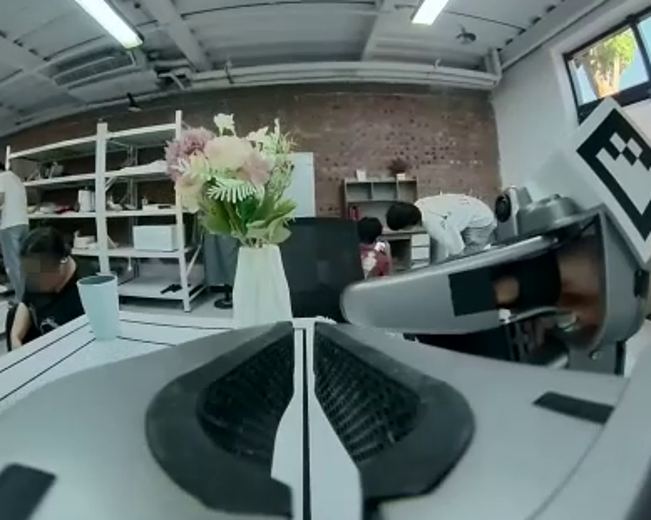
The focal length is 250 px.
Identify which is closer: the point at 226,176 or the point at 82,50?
the point at 226,176

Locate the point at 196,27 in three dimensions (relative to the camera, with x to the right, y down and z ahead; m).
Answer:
(-1.240, -2.198, 1.593)

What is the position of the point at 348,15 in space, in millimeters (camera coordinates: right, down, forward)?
(289, -2270, 1703)

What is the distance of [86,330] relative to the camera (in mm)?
456

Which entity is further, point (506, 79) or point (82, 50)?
point (506, 79)

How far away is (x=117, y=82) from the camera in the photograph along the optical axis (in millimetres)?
1851

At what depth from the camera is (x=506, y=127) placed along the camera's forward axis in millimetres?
2703

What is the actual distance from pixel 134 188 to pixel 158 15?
1.931 m

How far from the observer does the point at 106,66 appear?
5.135ft

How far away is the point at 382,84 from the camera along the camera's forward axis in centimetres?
259.8

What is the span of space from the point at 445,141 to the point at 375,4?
1.859 metres

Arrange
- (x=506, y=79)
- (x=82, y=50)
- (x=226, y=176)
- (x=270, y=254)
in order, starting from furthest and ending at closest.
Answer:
(x=506, y=79)
(x=82, y=50)
(x=270, y=254)
(x=226, y=176)

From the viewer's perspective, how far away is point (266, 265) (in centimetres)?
27.2

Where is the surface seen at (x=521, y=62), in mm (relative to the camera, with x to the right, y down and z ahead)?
(2475, -2178, 2075)

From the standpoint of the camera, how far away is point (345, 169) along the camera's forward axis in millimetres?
2786

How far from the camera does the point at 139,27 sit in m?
1.360

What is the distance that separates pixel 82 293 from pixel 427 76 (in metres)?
3.365

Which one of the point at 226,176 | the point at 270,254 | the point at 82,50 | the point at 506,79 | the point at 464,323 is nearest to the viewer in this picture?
the point at 464,323

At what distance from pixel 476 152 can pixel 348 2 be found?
241.6 centimetres

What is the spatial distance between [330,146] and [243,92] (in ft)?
4.055

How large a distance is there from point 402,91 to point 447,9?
1133 millimetres

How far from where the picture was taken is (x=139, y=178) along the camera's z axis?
228.3 centimetres

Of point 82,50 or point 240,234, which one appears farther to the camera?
point 82,50
